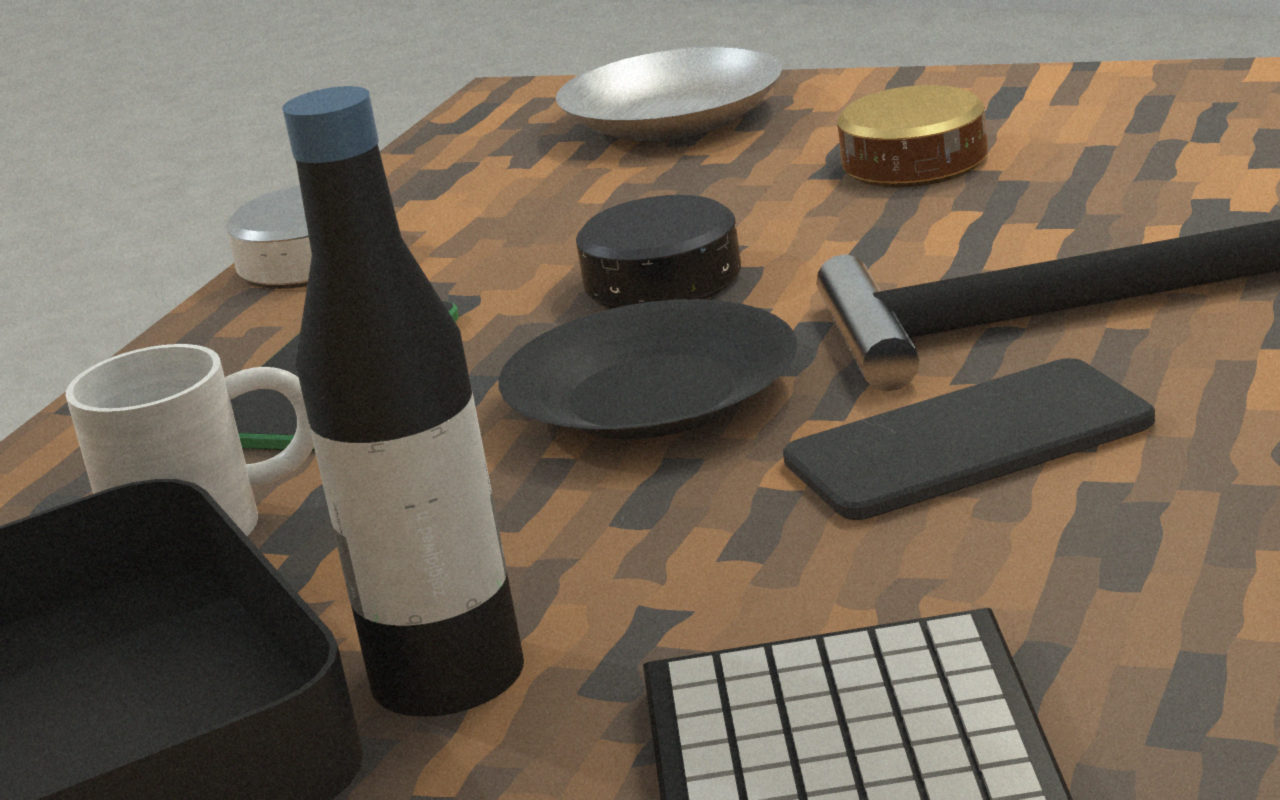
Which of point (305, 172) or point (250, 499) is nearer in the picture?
point (305, 172)

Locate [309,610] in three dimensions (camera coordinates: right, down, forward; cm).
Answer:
(-12.2, 7.8, 80.8)

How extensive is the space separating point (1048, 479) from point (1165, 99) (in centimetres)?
48.3

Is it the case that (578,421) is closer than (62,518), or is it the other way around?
(62,518)

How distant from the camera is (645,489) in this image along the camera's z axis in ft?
3.145

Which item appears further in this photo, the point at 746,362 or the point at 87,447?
the point at 746,362

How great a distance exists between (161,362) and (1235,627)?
0.481m

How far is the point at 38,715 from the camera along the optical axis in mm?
853

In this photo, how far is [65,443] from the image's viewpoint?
1.093m

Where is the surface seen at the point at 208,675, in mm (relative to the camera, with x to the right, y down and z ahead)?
(-170, 108, 862)

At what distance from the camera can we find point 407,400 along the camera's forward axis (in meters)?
0.764

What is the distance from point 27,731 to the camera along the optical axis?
84.3 cm

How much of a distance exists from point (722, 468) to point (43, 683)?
0.301 meters

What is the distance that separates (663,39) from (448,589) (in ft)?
13.262

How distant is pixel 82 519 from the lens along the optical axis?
92.5 cm

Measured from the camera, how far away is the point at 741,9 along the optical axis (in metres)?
4.875

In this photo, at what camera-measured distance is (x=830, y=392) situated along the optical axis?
1.020 meters
